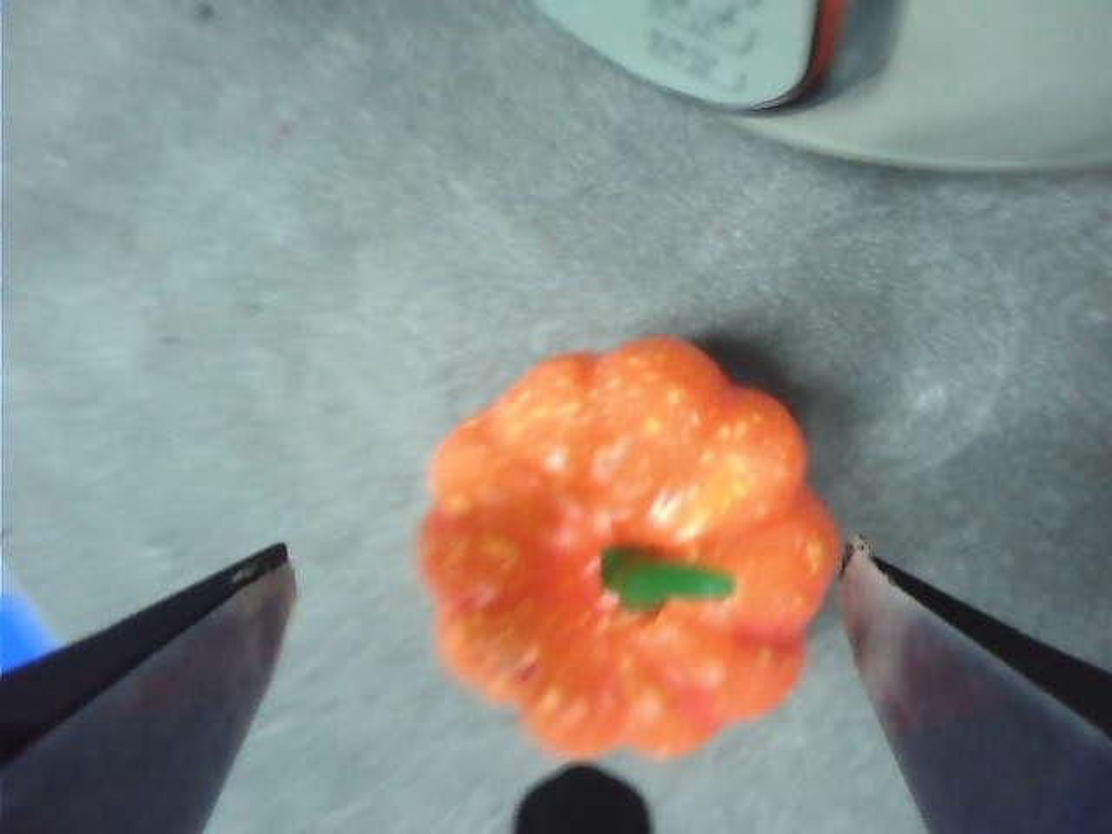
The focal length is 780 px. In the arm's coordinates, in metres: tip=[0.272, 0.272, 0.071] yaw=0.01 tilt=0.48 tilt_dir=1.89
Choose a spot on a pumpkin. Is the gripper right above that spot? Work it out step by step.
Pumpkin: at (629, 544)
Spot straight below the gripper: (577, 559)
Gap right in the image ≈ 0.010 m
Gap up in the image ≈ 0.004 m
Image right, in the arm's axes = (cos(yaw), sin(yaw)) = (cos(0.01), sin(0.01)) = (1.000, 0.010)
Image up, in the arm's axes = (-sin(yaw), cos(yaw)) = (-0.010, 1.000)
Move = gap right * image right + gap up * image up = 0.010 * (1.000, 0.010) + 0.004 * (-0.010, 1.000) = (0.010, 0.004) m
Goal = tip + move = (0.272, 0.272) + (0.010, 0.004) = (0.282, 0.276) m
Length of the move = sqrt(0.010^2 + 0.004^2) = 0.011 m
Lined up (within 0.02 m)? 0.011 < 0.02, so yes
